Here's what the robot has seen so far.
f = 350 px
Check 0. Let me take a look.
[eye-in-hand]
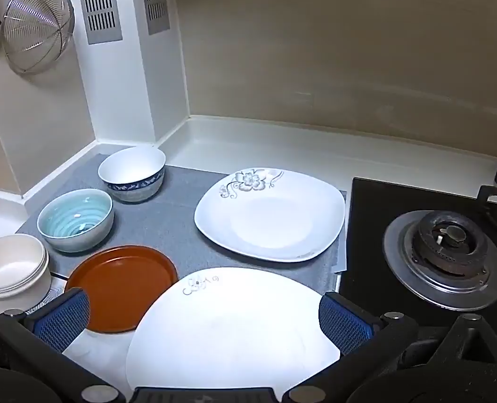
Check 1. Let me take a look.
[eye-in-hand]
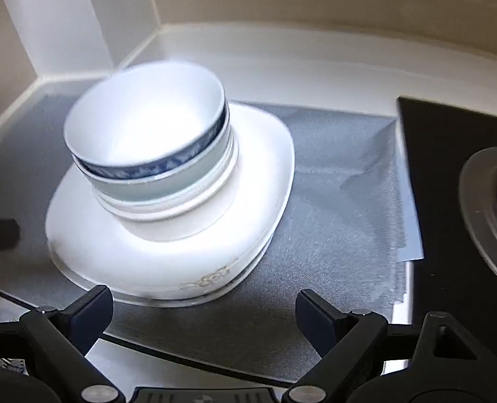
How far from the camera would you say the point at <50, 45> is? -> 434 millimeters
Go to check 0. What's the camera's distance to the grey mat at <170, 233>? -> 507 millimeters
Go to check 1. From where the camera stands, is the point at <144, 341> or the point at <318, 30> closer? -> The point at <144, 341>
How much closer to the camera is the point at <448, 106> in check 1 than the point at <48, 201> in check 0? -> 185 millimeters
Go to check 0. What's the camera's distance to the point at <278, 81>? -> 657 millimeters
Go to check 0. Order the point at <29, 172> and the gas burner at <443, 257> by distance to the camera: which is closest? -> The gas burner at <443, 257>
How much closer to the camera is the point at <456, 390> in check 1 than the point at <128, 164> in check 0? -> 544 millimeters
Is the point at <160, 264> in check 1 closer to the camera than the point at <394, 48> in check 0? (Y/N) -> Y
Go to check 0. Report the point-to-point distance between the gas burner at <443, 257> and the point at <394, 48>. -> 370 millimeters
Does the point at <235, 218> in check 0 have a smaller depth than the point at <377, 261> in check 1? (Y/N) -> N
